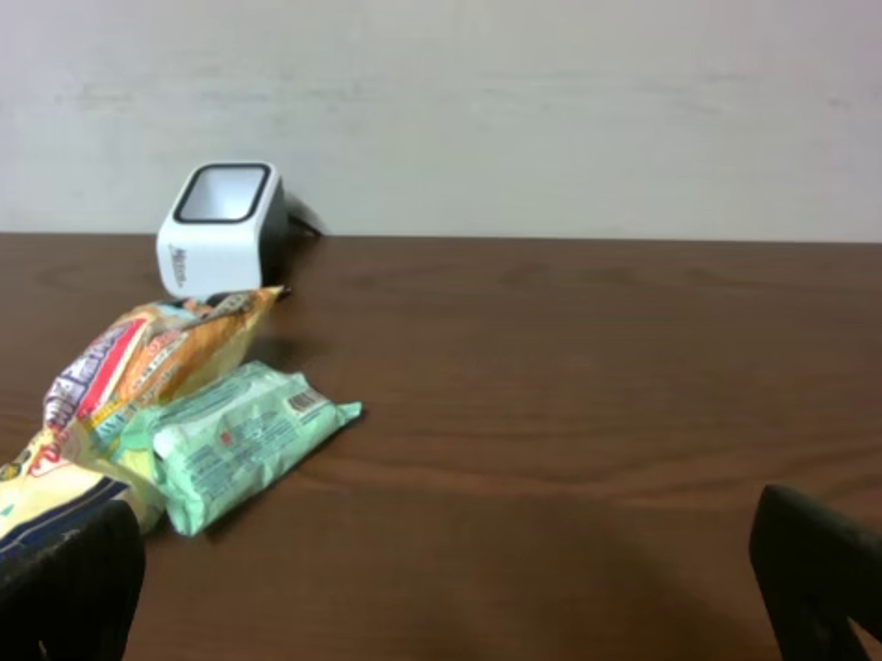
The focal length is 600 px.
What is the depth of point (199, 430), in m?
0.303
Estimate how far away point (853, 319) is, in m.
0.454
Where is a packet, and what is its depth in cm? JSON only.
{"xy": [230, 436], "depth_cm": 31.2}
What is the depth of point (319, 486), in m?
0.326
